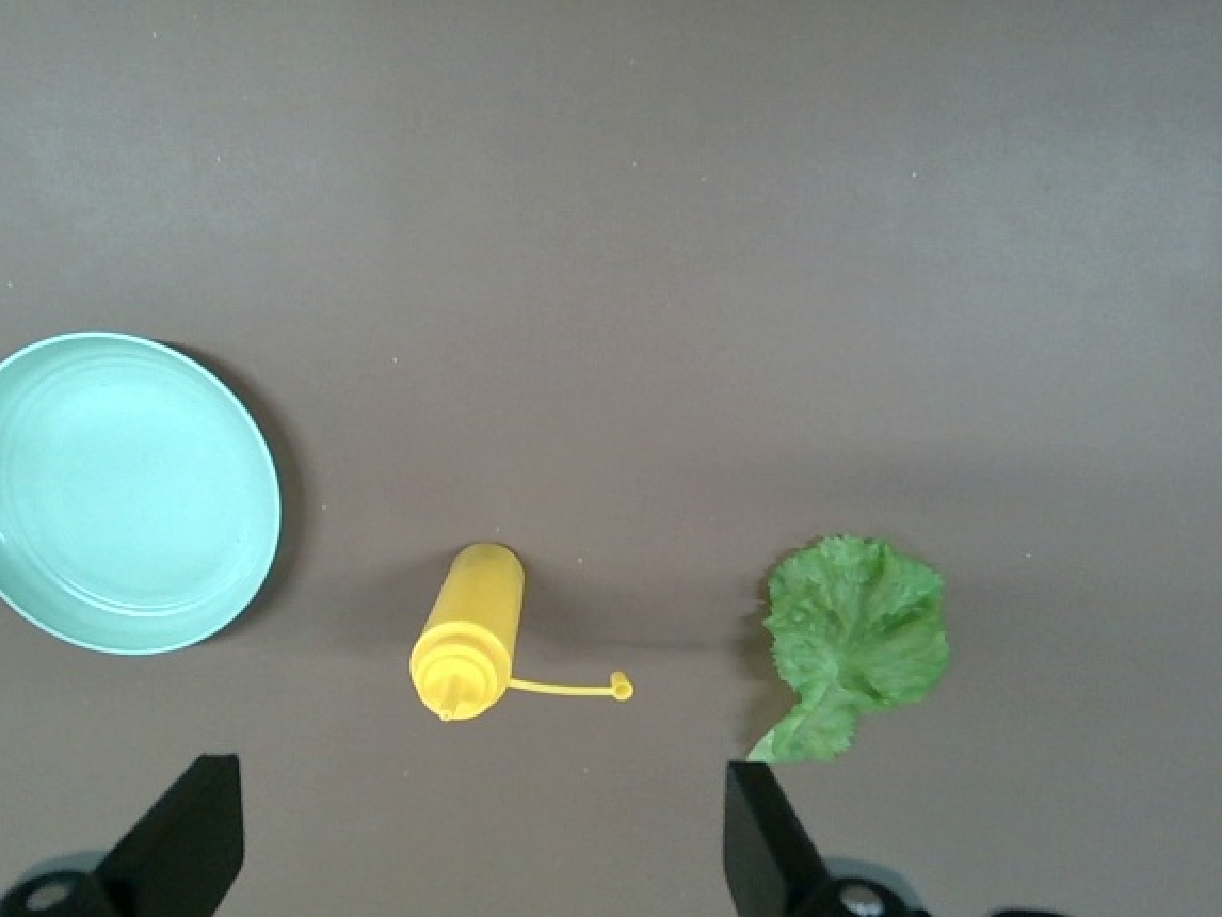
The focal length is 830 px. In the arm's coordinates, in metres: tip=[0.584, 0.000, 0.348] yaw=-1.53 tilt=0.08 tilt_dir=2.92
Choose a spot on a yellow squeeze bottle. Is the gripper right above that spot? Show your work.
Yellow squeeze bottle: at (465, 647)
Spot straight below the gripper: (532, 468)
Offset right in the picture ≈ -0.027 m
Offset up in the picture ≈ -0.056 m
Picture right, in the arm's axes = (cos(yaw), sin(yaw)) = (cos(-1.53), sin(-1.53)) = (0.041, -0.999)
Picture up, in the arm's axes = (-sin(yaw), cos(yaw)) = (0.999, 0.041)
Move = offset right * picture right + offset up * picture up = -0.027 * (0.041, -0.999) + (-0.056) * (0.999, 0.041) = (-0.057, 0.025) m
Goal = tip + move = (0.584, 0.000) + (-0.057, 0.025) = (0.527, 0.025) m
Distance to move = sqrt((-0.057)^2 + 0.025^2) = 0.062 m
Lined up (within 0.02 m)? 0.062 >= 0.02, so no
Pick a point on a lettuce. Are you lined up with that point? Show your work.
Lettuce: at (854, 623)
Spot straight below the gripper: (532, 468)
Offset right in the picture ≈ 0.201 m
Offset up in the picture ≈ -0.099 m
Picture right, in the arm's axes = (cos(yaw), sin(yaw)) = (cos(-1.53), sin(-1.53)) = (0.041, -0.999)
Picture up, in the arm's axes = (-sin(yaw), cos(yaw)) = (0.999, 0.041)
Move = offset right * picture right + offset up * picture up = 0.201 * (0.041, -0.999) + (-0.099) * (0.999, 0.041) = (-0.091, -0.205) m
Goal = tip + move = (0.584, 0.000) + (-0.091, -0.205) = (0.493, -0.205) m
Distance to move = sqrt((-0.091)^2 + (-0.205)^2) = 0.224 m
Lined up (within 0.02 m)? 0.224 >= 0.02, so no
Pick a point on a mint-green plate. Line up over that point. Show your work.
Mint-green plate: at (116, 485)
Spot straight below the gripper: (532, 468)
Offset right in the picture ≈ -0.256 m
Offset up in the picture ≈ -0.009 m
Picture right, in the arm's axes = (cos(yaw), sin(yaw)) = (cos(-1.53), sin(-1.53)) = (0.041, -0.999)
Picture up, in the arm's axes = (-sin(yaw), cos(yaw)) = (0.999, 0.041)
Move = offset right * picture right + offset up * picture up = -0.256 * (0.041, -0.999) + (-0.009) * (0.999, 0.041) = (-0.019, 0.255) m
Goal = tip + move = (0.584, 0.000) + (-0.019, 0.255) = (0.565, 0.255) m
Distance to move = sqrt((-0.019)^2 + 0.255^2) = 0.256 m
Lined up already (within 0.02 m)? 0.256 >= 0.02, so no
